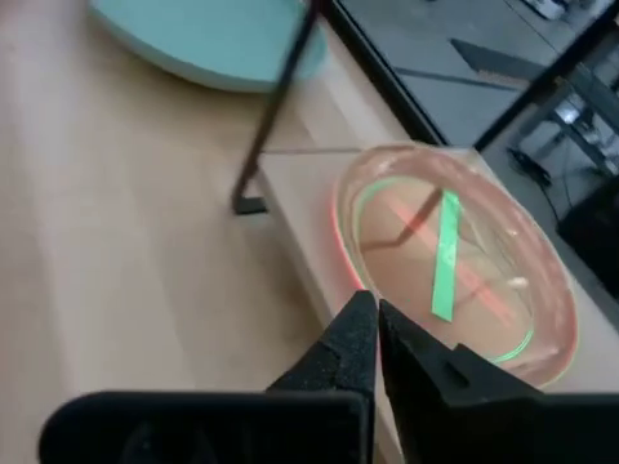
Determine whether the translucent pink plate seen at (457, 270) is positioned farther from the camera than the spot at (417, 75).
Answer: no
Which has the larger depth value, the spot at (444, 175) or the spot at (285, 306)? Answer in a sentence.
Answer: The spot at (444, 175) lies farther out.
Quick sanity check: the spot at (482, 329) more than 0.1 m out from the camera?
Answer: yes
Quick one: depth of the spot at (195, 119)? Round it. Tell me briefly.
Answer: About 0.29 m from the camera.
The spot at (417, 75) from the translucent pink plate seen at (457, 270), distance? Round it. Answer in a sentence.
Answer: My estimate is 2.64 m.
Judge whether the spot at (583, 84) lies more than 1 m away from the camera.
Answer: yes
